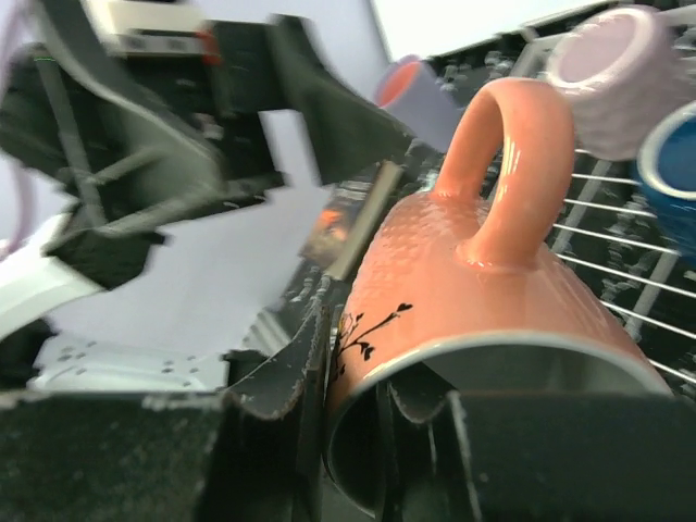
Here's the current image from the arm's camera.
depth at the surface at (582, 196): 17 in
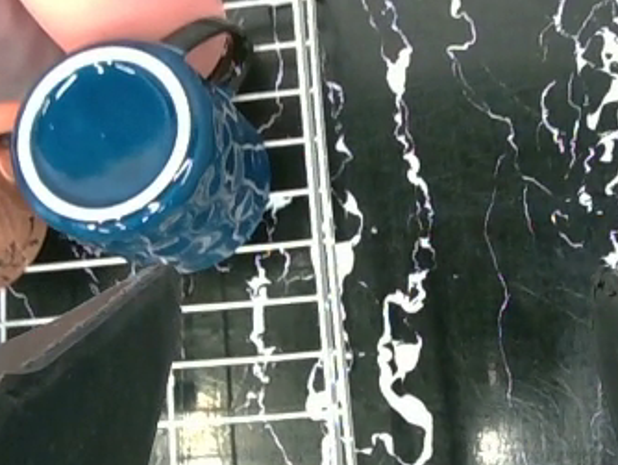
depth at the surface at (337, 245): 16 in
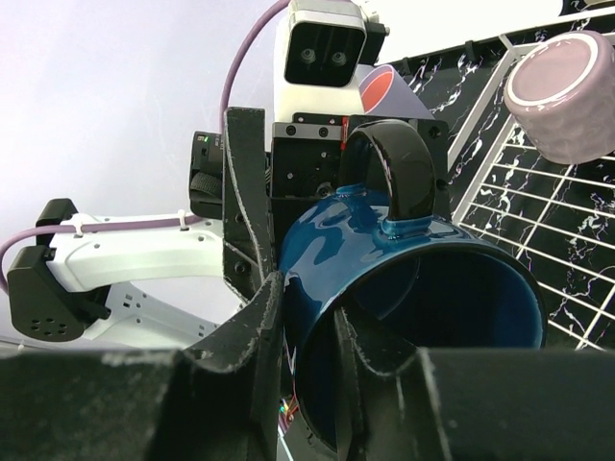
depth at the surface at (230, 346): 3 in
